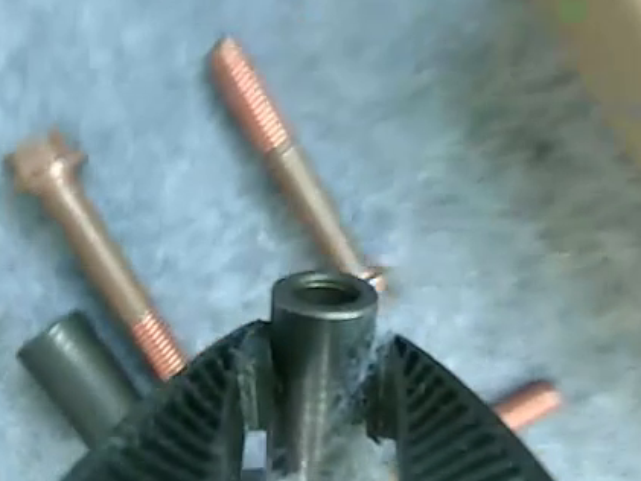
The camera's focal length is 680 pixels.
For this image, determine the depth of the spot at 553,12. Roughly 15.5 cm
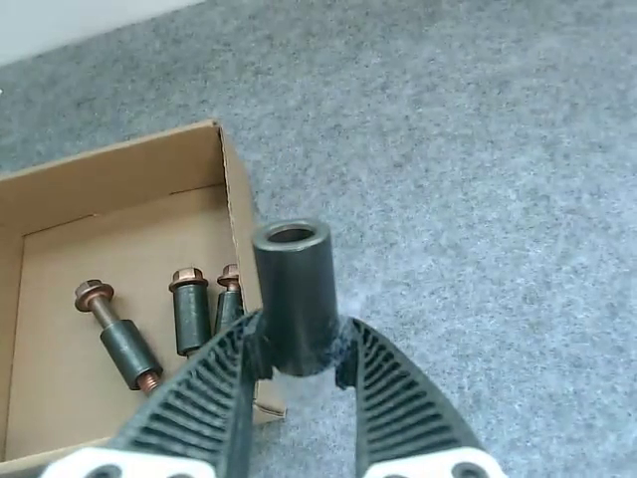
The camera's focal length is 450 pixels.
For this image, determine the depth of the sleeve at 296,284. Roughly 10.0 cm
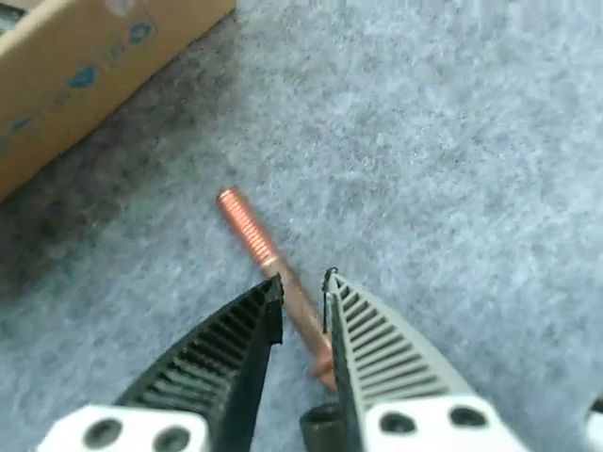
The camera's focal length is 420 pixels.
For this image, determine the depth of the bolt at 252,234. Roughly 14.2 cm
